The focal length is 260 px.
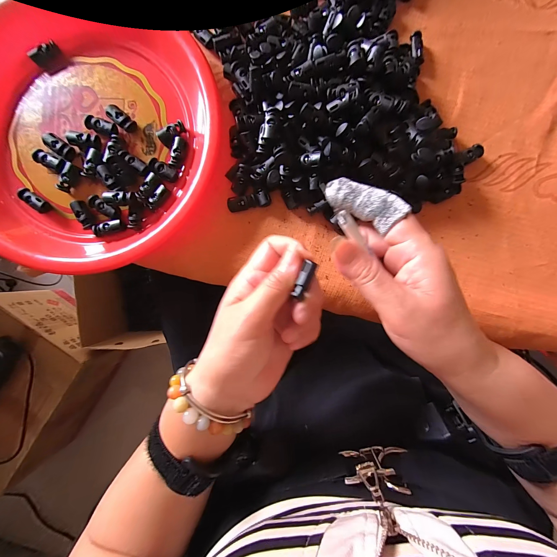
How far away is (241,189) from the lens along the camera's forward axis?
24.4cm

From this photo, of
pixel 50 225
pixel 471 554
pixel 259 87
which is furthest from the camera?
pixel 50 225

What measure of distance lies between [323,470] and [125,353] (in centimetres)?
71.5

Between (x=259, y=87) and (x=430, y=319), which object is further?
(x=259, y=87)

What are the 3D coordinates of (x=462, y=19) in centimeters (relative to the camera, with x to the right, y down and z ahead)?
(18.0, -25.3, 24.9)

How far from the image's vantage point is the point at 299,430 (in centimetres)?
25.3

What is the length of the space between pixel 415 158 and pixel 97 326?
72.3cm

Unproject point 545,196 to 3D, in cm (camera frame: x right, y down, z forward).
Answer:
(25.9, -7.9, 24.7)

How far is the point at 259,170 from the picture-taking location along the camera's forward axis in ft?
0.762

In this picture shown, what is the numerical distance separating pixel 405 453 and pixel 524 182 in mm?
274

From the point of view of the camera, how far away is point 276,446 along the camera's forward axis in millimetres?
232

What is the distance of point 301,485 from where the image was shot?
205 mm

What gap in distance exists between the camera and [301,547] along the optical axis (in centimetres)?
13.5

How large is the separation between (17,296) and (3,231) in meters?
0.564

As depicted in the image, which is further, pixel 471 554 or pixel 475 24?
pixel 475 24

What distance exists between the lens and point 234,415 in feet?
0.620

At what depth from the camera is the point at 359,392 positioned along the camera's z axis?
27.2cm

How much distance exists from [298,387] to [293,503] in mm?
105

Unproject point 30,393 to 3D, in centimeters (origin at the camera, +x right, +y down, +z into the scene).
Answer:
(-52.8, 24.5, 54.3)

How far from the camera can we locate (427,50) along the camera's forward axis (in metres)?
0.249

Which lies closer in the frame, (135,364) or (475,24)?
(475,24)

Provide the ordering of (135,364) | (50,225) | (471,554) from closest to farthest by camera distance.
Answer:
(471,554)
(50,225)
(135,364)

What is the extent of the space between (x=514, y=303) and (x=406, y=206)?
182 millimetres
